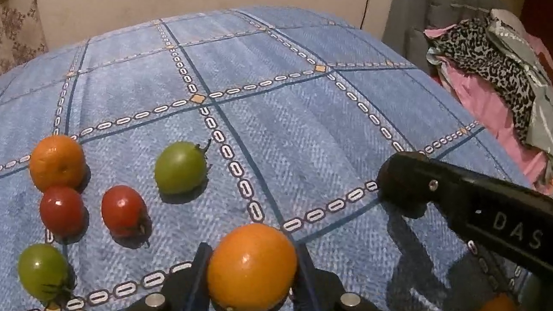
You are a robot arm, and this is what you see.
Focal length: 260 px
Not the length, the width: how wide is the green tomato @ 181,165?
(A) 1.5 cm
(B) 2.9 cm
B
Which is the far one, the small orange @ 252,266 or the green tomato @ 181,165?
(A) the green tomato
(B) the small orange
A
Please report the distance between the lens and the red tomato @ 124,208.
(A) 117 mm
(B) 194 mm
A
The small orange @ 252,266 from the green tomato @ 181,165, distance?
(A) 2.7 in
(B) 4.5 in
A
